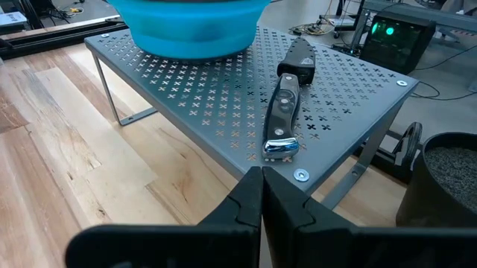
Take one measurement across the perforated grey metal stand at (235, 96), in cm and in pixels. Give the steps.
Actual span: about 38.2 cm
Edges: (87, 46), (378, 145)
Apparent span = sqrt((378 - 87)^2 + (145 - 46)^2) = 307 px
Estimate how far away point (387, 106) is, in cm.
20.4
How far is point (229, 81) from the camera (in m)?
0.230
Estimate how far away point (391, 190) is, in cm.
30.8
